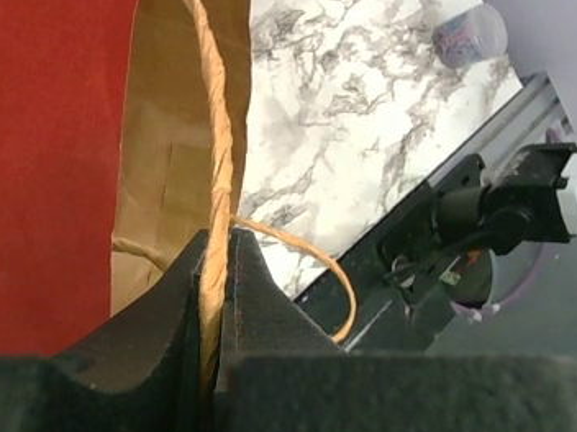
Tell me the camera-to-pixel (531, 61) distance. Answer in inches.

32.9

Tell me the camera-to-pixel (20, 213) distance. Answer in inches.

5.2

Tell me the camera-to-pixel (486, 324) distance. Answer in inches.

27.3

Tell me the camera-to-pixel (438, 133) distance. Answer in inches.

27.3

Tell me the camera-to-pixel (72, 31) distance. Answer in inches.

5.4

